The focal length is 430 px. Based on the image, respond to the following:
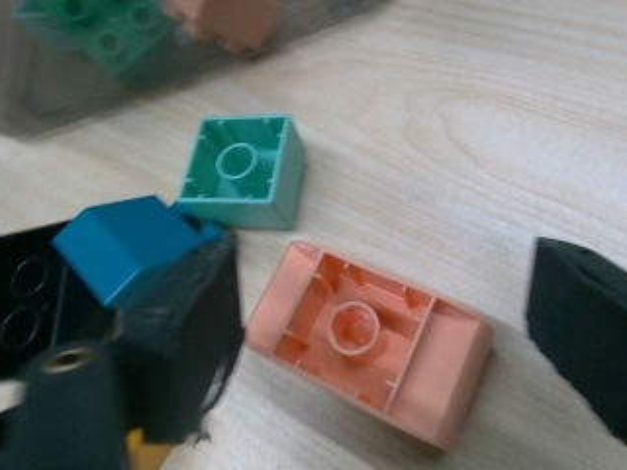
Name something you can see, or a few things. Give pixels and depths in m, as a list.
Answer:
- salmon brick (373, 339): 0.104 m
- blue brick (118, 243): 0.122 m
- black brick (8, 294): 0.139 m
- teal brick (243, 175): 0.132 m

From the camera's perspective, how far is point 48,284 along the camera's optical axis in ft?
0.449

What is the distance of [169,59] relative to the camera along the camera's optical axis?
174 mm

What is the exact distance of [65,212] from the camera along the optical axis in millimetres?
177

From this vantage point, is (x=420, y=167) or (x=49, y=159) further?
(x=49, y=159)

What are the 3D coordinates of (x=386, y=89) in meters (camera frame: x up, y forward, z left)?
(0.055, 0.159, -0.028)

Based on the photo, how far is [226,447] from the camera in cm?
12.4

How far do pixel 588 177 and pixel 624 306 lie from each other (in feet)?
0.266

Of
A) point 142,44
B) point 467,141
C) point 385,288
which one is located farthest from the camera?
point 142,44

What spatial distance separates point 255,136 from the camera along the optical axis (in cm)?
14.3

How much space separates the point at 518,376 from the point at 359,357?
0.044 m

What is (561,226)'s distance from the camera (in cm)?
12.2

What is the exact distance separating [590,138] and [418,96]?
5.9 centimetres

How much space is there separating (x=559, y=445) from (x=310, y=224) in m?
0.094

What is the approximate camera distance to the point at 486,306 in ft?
0.389

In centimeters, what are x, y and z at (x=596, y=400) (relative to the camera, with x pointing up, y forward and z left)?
(-2.7, 6.6, -4.7)

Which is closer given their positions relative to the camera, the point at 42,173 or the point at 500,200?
the point at 500,200

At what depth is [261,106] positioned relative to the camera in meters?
0.172
